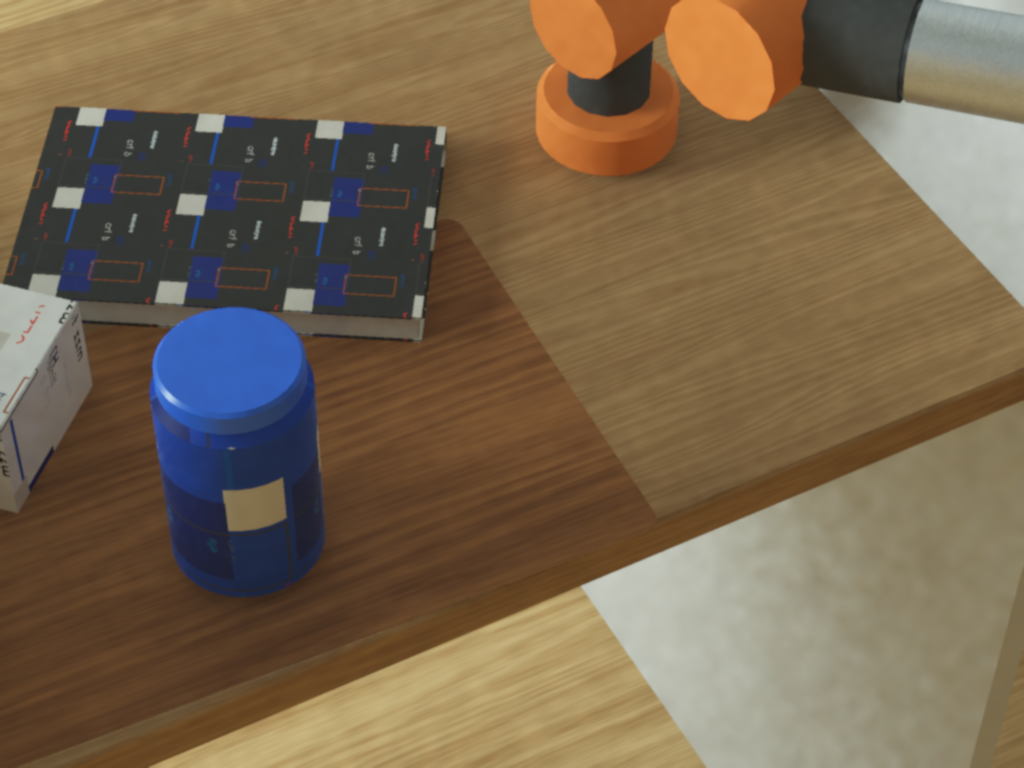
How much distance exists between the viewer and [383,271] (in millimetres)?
1377

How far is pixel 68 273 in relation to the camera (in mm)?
1373

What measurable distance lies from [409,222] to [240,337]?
25.2cm

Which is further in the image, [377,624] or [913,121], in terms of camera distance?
[913,121]

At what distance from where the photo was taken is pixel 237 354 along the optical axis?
1166 mm

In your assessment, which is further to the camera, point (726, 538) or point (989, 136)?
point (726, 538)

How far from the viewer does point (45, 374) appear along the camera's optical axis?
1271 millimetres

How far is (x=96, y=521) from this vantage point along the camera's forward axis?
1276 millimetres

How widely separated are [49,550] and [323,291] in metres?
0.219

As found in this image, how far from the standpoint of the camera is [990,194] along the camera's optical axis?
54.36 inches

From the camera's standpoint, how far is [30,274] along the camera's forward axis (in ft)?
4.503

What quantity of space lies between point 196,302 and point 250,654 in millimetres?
234

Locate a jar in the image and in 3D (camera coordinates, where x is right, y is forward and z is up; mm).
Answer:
(239, 451), at (-129, 1153, -32)

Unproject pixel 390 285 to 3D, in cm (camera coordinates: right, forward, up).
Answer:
(-6.9, 137.0, 5.6)

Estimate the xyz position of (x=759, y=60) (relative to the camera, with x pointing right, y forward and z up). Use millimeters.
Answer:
(114, 1118, 149)

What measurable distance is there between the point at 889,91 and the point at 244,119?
0.477 meters

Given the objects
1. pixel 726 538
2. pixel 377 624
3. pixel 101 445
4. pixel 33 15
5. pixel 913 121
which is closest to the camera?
pixel 377 624

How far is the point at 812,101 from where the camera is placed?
1.510m
